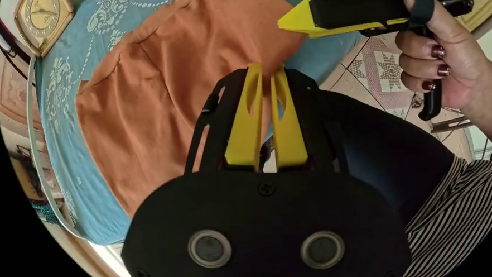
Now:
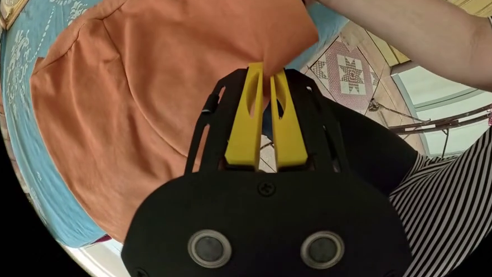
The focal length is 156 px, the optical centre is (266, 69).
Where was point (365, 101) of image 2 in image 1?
[407, 98]
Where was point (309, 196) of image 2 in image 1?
on the gripper
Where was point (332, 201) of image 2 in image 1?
on the gripper
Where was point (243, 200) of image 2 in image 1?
on the gripper
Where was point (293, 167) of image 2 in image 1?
on the gripper
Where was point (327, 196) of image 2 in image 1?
on the gripper
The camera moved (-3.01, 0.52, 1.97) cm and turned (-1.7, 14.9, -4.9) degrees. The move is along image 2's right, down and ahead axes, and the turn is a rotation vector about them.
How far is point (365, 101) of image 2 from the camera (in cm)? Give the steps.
In image 1: (407, 98)
Lens distortion: too large to triangulate
Depth by eye ~ 133.4 cm
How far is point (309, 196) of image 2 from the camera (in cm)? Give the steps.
In image 1: it moves with the camera, so can't triangulate
Depth by eye ~ 4.4 cm
